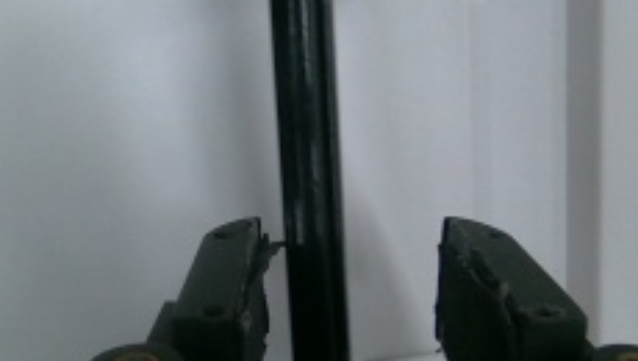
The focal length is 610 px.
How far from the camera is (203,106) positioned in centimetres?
12.1

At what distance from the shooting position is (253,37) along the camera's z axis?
0.404 feet

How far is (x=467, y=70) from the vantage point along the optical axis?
0.14m

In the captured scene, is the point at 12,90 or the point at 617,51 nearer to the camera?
the point at 12,90

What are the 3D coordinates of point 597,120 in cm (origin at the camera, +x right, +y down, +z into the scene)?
(6.4, -1.3, 14.1)

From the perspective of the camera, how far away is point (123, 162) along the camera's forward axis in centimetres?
11.8

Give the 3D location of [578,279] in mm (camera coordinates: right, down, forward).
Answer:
(62, 24, 144)

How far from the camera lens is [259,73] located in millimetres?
123

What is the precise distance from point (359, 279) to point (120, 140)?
0.183ft

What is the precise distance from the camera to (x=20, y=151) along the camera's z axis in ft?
0.38

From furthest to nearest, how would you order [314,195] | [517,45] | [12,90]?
[517,45] → [12,90] → [314,195]

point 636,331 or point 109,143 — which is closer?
point 109,143

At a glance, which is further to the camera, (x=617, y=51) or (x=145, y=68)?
(x=617, y=51)

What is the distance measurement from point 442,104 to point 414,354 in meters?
0.06

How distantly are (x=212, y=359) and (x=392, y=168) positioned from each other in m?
0.07

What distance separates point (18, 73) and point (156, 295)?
5.0cm

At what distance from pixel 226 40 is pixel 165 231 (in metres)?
0.04

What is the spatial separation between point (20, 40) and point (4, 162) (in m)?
0.02

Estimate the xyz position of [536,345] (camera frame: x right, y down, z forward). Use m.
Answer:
(0.026, 0.020, 0.071)

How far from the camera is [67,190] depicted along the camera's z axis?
0.12 m

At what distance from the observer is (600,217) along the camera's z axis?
0.14 m

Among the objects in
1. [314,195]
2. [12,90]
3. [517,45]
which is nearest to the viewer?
[314,195]

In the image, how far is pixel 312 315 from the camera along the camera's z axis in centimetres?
8.1
